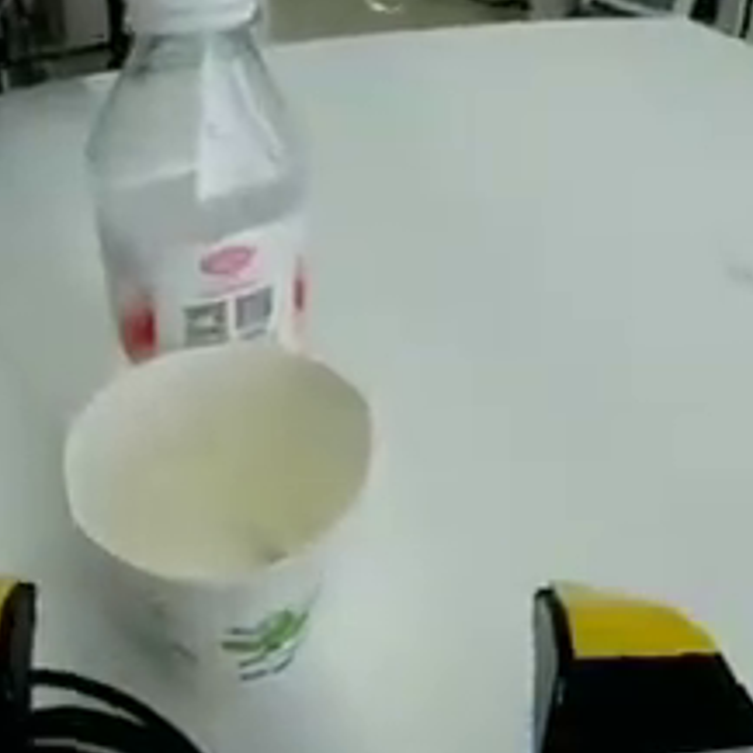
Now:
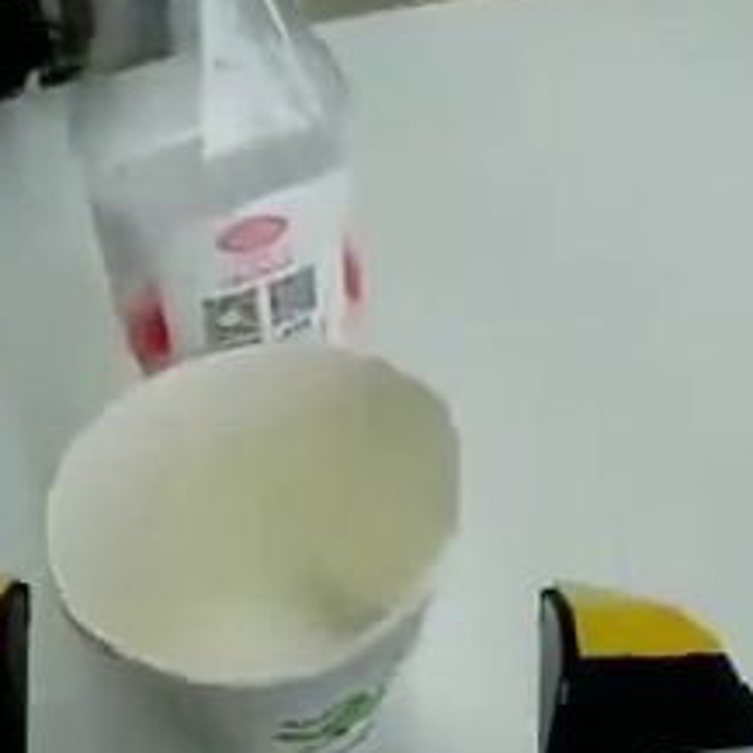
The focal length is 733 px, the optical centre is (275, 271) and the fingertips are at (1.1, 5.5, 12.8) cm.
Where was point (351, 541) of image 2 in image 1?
[288, 498]
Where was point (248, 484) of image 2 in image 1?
[210, 448]
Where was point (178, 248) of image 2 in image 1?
[168, 266]
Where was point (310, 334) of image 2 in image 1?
[266, 339]
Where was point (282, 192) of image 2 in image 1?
[255, 229]
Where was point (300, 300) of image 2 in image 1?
[259, 311]
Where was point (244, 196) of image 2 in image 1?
[225, 230]
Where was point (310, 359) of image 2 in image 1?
[267, 359]
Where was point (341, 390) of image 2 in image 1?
[289, 385]
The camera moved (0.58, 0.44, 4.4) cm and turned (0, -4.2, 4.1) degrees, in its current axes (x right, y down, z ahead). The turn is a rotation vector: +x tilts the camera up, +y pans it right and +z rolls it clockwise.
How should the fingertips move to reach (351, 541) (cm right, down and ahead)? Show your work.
Same point in image 1: (288, 498)
Lens distortion: small
With the camera's turn undone = (288, 498) rotated by (0, 4.2, -4.1) degrees = (358, 496)
Parallax in y = 496 − 541 = -45 px
Pixels from centre = 496 − 271 = 225 px
Depth = (focal length × move down − pixels from centre × move ahead) ÷ parallax = (733 × 0.44 − 225 × 4.4) ÷ (-45) = (322.52 − 990) ÷ (-45) = -667.48 ÷ (-45) = 14.8 cm
Right of the camera ≈ 1.6 cm
Down from the camera ≈ 5.8 cm
Offset = (right, down, depth) − fingertips = (1.6, 5.8, 14.8) − (1.1, 5.5, 12.8) = (0.5, 0.3, 2.0) cm
Between the fingers? no
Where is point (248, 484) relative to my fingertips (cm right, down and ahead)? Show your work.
Same point in image 1: (210, 448)
Lens distortion: small
With the camera's turn undone = (210, 448) rotated by (0, 4.2, -4.1) degrees = (277, 450)
Parallax in y = 450 − 484 = -34 px
Pixels from centre = 450 − 271 = 179 px
Depth = (focal length × move down − pixels from centre × move ahead) ÷ parallax = (733 × 0.44 − 179 × 4.4) ÷ (-34) = (322.52 − 787.6) ÷ (-34) = -465.08 ÷ (-34) = 13.7 cm
Right of the camera = (x − centre x) × depth ÷ focal length = (248 − 275) × 13.7 ÷ 733 = -0.5 cm
Down from the camera = (y − centre y) × depth ÷ focal length = (484 − 271) × 13.7 ÷ 733 = 4.0 cm
Offset = (right, down, depth) − fingertips = (-0.5, 4.0, 13.7) − (1.1, 5.5, 12.8) = (-1.6, -1.5, 0.9) cm
Between the fingers? maybe
